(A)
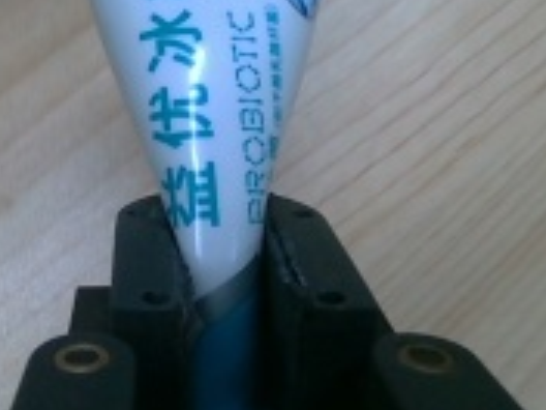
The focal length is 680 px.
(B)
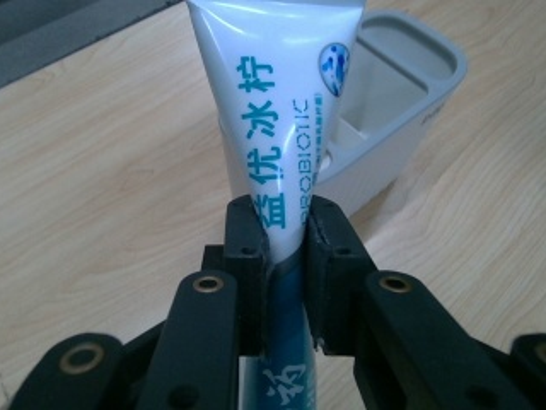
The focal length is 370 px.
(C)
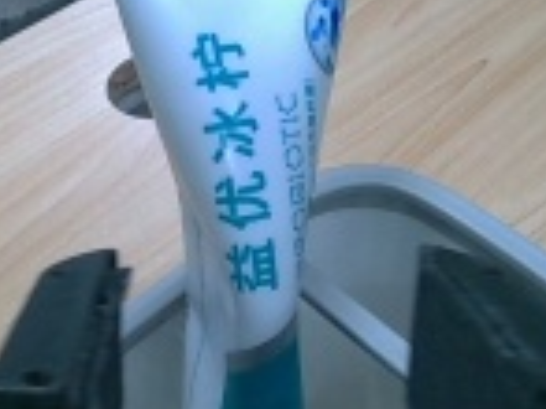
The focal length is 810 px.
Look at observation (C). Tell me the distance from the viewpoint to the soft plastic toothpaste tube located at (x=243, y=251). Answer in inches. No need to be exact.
4 inches
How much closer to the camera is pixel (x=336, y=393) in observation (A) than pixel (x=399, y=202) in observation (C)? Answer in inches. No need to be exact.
4 inches
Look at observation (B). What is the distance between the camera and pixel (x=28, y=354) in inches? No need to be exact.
9 inches
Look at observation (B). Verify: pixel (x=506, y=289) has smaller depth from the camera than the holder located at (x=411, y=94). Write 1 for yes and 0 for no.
0
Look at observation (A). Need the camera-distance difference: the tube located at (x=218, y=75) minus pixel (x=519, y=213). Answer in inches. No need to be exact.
-3 inches
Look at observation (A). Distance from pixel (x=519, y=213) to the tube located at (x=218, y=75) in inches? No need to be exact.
4 inches
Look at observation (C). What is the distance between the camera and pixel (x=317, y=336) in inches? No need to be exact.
7 inches
